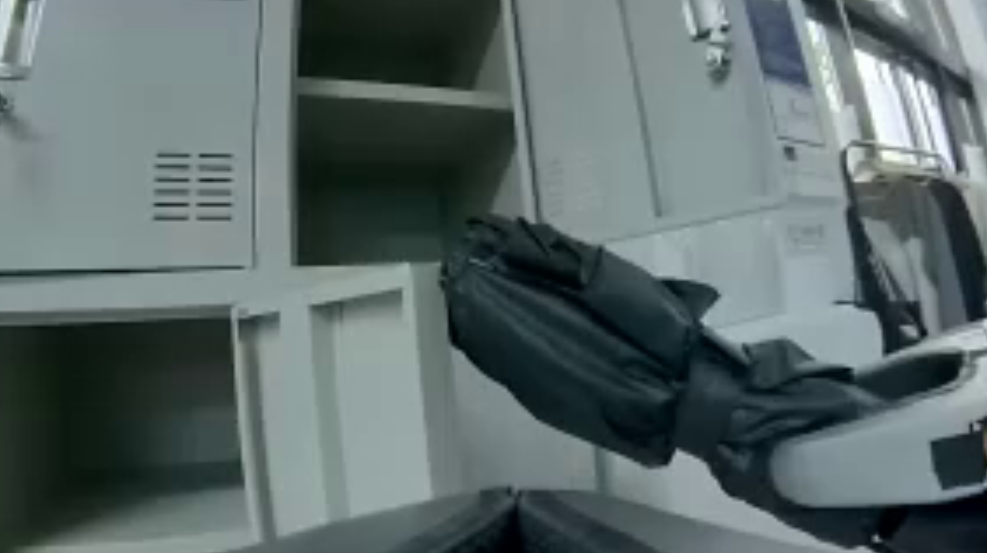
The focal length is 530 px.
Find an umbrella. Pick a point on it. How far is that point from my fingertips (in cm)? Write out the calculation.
Where the fingertips would meet: pixel (543, 489), depth ≈ 11.0 cm
Umbrella: pixel (603, 348), depth ≈ 23.9 cm
Forward = object depth - fingertip depth = 23.9 - 11.0 = 12.9 cm
Right of the fingertips ≈ 3.6 cm
Down from the fingertips ≈ -0.6 cm
Straight-line distance = √(forward² + right² + down²) = √(12.9² + 3.6² + (-0.6)²) = 13.4 cm
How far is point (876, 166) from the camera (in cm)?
169.1
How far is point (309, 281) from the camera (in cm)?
45.3
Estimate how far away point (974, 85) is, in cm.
339.0
